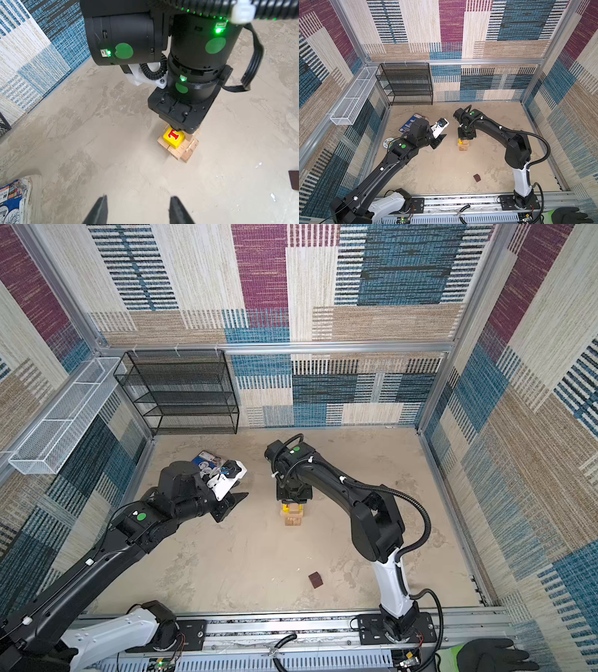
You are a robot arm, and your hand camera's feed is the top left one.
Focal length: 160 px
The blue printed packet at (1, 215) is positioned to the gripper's left.
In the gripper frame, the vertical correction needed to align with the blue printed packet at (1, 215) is 27 cm down.
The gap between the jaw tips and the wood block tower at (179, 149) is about 23 cm.
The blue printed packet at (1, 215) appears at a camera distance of 34 cm.
